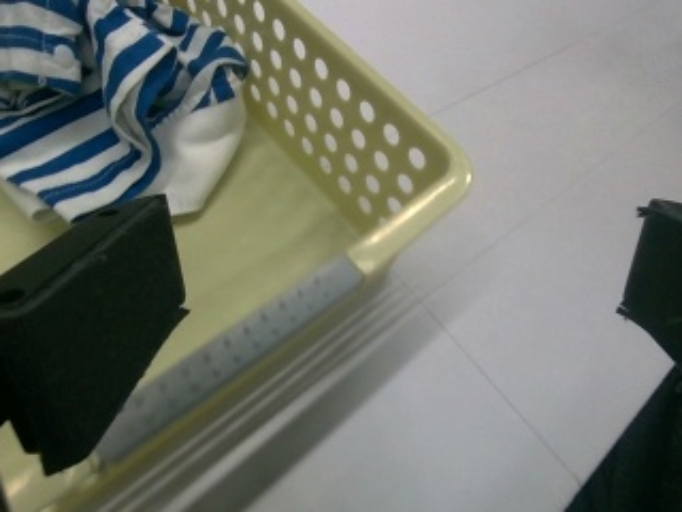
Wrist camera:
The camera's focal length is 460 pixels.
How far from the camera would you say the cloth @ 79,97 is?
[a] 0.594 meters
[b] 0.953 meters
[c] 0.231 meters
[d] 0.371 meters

c

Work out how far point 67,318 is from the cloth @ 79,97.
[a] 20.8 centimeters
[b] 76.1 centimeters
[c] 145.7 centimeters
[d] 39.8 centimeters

a

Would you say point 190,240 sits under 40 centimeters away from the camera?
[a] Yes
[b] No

a

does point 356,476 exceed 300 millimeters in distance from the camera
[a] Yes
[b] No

b

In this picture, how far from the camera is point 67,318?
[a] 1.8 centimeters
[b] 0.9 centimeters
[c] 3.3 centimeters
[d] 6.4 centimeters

d

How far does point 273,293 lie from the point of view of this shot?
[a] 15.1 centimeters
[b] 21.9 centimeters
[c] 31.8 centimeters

b

